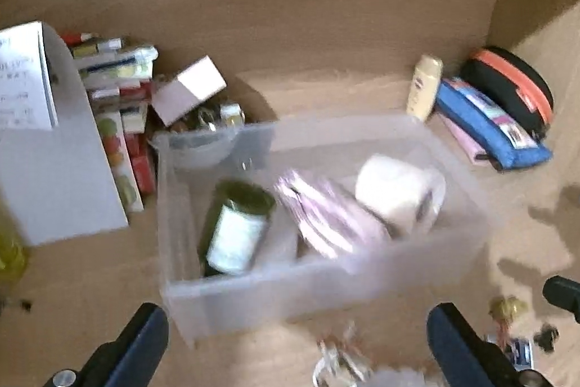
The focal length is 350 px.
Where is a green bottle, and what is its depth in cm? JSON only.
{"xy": [240, 210], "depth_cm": 20.3}
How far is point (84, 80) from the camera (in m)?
0.225
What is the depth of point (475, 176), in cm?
40.0
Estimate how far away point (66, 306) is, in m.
0.238
